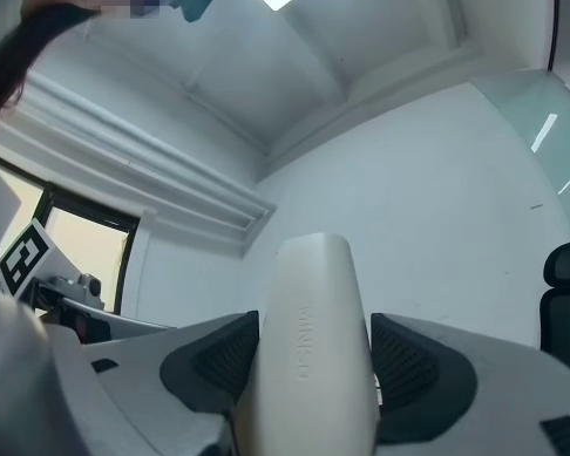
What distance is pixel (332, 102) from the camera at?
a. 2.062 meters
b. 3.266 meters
a
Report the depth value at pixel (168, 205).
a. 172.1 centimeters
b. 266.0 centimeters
a
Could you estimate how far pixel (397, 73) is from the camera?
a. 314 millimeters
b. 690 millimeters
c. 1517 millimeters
c
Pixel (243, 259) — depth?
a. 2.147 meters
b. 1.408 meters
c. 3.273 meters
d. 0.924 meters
a
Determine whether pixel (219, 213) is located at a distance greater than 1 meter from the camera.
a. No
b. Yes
b
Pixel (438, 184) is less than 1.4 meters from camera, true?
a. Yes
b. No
a
